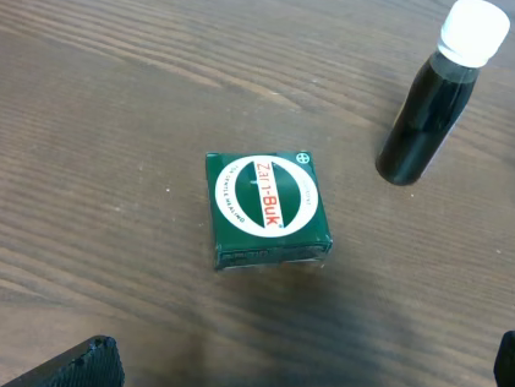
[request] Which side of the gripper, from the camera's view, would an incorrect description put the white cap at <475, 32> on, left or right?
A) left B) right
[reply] A) left
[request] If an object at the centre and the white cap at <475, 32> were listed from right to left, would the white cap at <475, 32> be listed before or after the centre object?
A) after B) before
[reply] B) before
